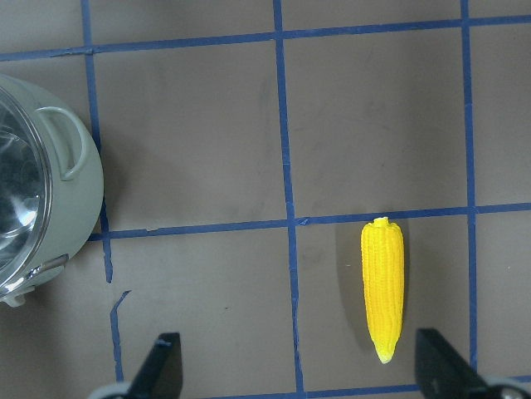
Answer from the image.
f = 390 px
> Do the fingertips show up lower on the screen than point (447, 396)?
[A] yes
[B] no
[B]
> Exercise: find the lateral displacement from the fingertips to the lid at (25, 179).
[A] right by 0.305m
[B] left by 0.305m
[B]
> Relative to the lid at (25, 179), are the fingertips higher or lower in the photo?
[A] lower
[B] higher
[A]
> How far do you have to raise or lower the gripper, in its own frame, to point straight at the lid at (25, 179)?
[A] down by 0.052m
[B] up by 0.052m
[B]
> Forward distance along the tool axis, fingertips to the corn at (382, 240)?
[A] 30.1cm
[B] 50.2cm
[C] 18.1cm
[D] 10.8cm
[A]
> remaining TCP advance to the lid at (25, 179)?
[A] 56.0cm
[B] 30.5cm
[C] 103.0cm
[B]
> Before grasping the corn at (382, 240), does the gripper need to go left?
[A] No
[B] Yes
[A]
